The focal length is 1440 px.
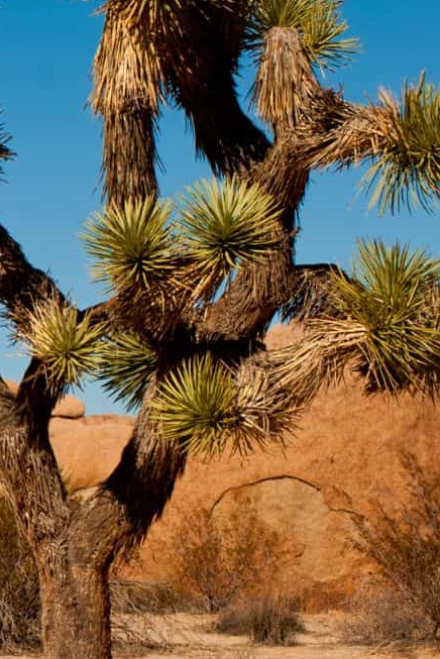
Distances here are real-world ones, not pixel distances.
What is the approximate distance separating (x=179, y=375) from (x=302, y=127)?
4.41 feet

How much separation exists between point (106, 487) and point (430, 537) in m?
9.72

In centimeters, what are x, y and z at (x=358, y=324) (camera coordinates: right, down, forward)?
(62, -2, 654)

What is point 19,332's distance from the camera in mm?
7203

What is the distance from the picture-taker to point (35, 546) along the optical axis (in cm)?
733

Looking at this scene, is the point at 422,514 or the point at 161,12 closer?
the point at 161,12

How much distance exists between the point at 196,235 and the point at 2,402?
152cm

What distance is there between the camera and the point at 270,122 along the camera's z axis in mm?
7072

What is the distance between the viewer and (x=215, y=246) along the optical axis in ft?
21.1

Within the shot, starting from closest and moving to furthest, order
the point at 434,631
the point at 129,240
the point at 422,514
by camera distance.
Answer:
the point at 129,240, the point at 434,631, the point at 422,514

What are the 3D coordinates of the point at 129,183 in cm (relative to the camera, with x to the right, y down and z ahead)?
(-44, -72, 708)

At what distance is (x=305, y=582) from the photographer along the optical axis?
1757 centimetres

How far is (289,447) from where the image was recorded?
1794 centimetres

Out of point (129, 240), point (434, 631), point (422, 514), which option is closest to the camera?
point (129, 240)

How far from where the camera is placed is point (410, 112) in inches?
264

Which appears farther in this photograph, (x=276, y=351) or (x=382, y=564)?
(x=382, y=564)

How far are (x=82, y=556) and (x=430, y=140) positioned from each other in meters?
2.63

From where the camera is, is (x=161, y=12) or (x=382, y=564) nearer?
(x=161, y=12)

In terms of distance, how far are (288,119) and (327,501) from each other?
11.1 meters

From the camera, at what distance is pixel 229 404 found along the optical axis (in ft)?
21.0

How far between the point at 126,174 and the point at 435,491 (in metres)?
11.2

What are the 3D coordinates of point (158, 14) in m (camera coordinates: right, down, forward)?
(-0.29, -1.48, 6.75)

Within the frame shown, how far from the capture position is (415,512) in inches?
676
